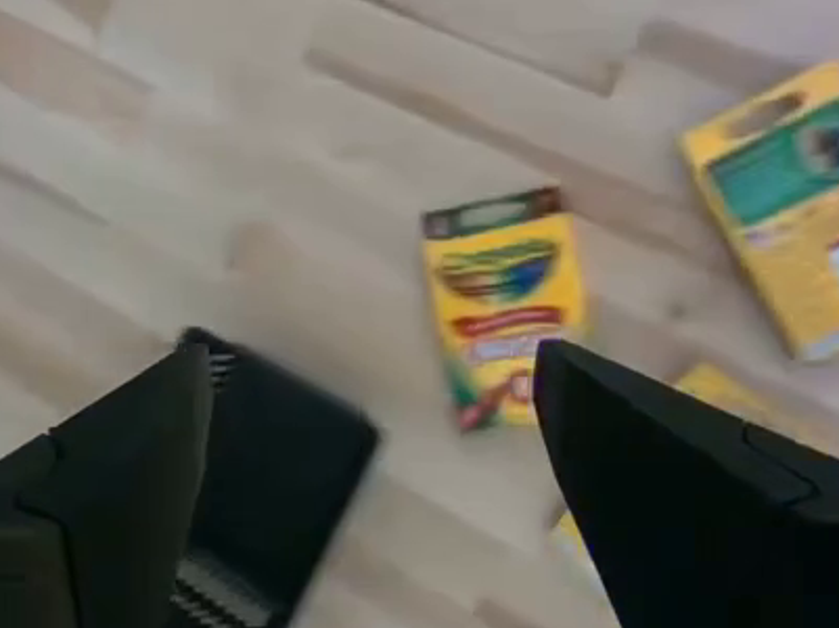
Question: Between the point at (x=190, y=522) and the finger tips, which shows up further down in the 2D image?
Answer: The point at (x=190, y=522) is further down in the 2D image.

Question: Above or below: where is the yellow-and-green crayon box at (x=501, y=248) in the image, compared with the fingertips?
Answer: In the image, the yellow-and-green crayon box at (x=501, y=248) is above the fingertips.

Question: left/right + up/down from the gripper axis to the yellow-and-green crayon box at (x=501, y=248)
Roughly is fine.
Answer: It's 8cm right and 5cm down.

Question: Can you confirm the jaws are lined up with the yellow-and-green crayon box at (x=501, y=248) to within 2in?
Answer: No.

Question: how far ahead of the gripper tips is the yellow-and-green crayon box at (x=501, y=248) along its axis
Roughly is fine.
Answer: 22cm ahead.

